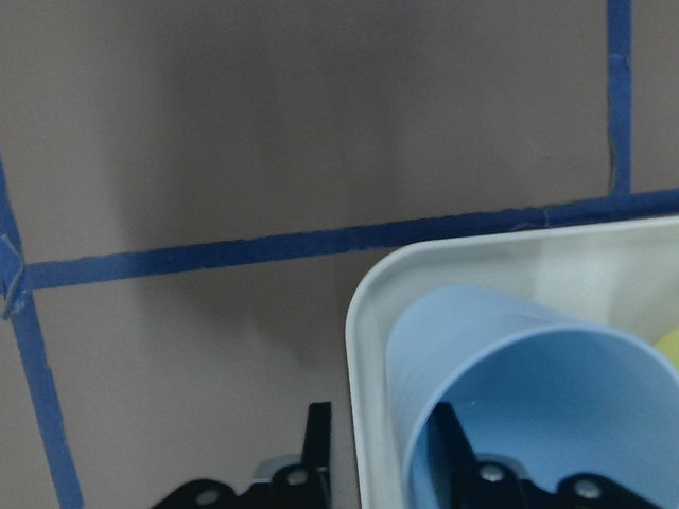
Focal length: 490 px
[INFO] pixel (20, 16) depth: 0.169 meters
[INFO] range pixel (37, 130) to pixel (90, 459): 0.131 meters
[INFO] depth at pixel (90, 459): 0.202 meters
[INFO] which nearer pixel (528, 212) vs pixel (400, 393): pixel (400, 393)
